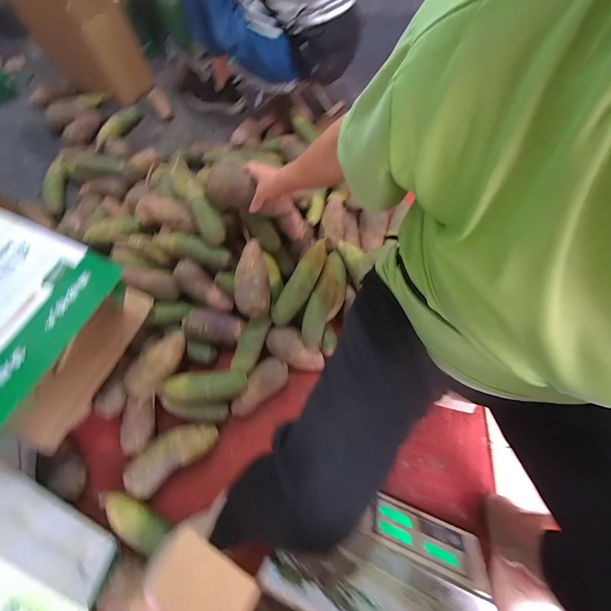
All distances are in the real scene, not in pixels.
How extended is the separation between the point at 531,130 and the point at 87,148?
4.542ft

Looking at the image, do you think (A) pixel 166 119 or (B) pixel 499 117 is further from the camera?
(A) pixel 166 119

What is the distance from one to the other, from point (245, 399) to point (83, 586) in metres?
0.38

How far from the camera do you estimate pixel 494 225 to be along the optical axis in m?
0.20

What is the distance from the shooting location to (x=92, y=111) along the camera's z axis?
1.10 m

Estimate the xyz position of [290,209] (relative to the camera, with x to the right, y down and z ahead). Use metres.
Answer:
(-0.036, -0.232, 0.696)

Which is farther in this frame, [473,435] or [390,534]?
[473,435]

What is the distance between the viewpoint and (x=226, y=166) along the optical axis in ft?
2.10

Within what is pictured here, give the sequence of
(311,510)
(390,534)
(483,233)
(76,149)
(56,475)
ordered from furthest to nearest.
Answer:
(76,149) > (56,475) > (390,534) > (311,510) > (483,233)

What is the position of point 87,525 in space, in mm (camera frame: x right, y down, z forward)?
(-410, 413, 544)

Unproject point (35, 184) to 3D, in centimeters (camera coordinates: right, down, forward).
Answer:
(-120.0, -53.6, 128.3)

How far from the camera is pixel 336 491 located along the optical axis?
29.3 cm

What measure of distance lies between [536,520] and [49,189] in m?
1.50

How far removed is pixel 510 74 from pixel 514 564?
2.220 ft

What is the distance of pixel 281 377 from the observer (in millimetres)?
694

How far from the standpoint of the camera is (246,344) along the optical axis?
2.199 ft

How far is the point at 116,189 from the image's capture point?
3.076 feet

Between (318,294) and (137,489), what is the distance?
1.799 ft

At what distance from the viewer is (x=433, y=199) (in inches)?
9.05

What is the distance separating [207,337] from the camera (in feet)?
2.29

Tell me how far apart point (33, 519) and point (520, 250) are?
0.79 metres

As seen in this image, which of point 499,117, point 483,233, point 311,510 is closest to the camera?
point 499,117

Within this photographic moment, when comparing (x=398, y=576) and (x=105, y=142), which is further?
(x=105, y=142)
